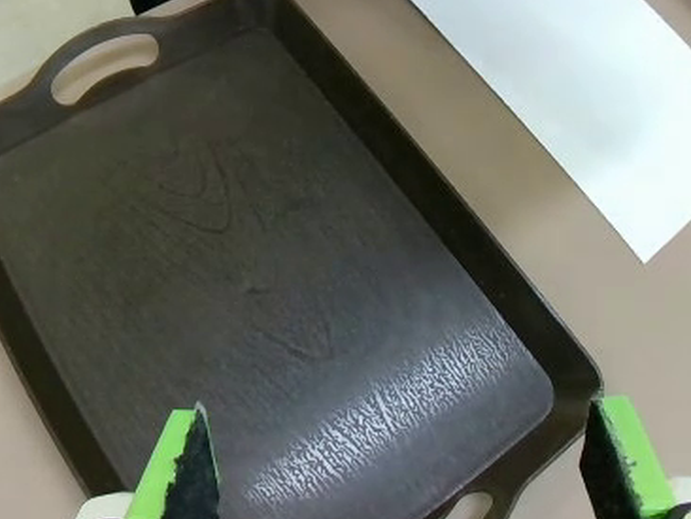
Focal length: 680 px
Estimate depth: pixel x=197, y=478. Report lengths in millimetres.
Around 128 mm.
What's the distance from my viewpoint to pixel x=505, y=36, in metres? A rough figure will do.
0.53 m from the camera.
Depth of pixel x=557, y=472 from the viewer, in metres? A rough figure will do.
It's roughly 0.41 m from the lens.
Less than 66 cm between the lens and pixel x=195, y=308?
Yes
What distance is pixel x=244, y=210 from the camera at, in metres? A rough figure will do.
About 0.44 m.
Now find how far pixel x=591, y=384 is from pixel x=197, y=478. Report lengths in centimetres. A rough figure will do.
Close to 33 cm.
